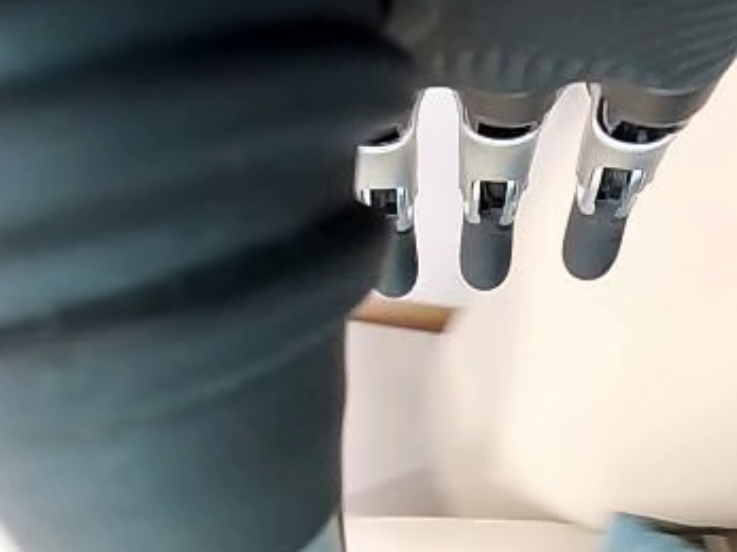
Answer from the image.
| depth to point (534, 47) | 7.7 centimetres |
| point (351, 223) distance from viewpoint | 6.1 centimetres |
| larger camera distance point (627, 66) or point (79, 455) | Point (627, 66) |
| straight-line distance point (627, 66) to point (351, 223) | 4.7 centimetres |
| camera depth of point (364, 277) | 6.3 centimetres |
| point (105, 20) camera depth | 4.5 centimetres |
